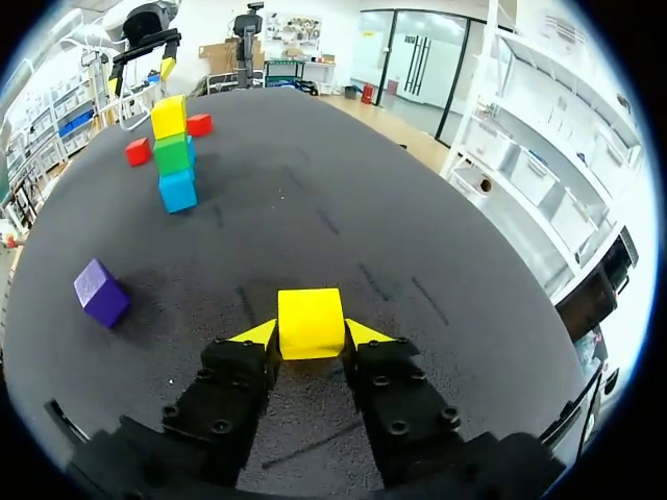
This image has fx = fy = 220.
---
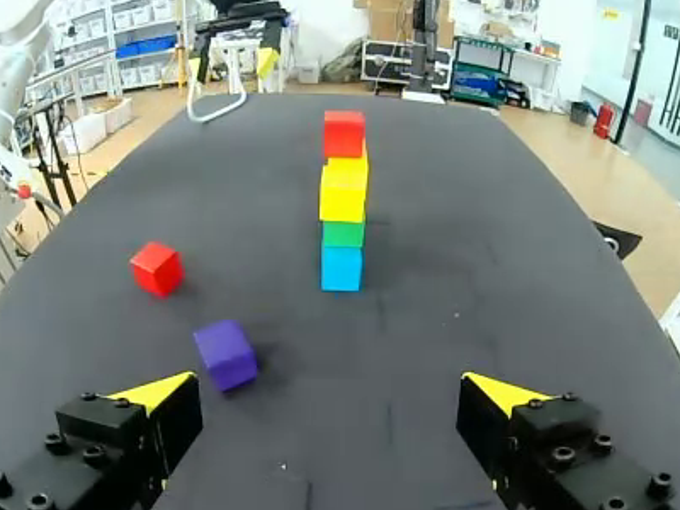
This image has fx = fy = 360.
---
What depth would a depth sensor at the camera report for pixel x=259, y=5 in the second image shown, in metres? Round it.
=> 0.38 m
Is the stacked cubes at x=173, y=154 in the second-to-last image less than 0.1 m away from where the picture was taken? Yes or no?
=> No
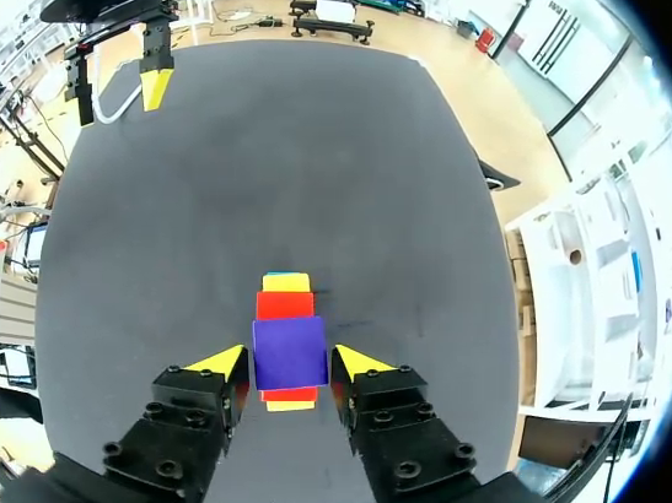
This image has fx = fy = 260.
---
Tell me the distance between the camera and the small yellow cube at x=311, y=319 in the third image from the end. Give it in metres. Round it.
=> 0.09 m
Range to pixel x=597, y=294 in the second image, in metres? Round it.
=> 0.28 m
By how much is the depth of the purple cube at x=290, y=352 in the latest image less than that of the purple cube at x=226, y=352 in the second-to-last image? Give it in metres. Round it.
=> 0.09 m
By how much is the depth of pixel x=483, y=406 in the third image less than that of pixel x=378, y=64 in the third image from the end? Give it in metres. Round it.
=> 2.82 m
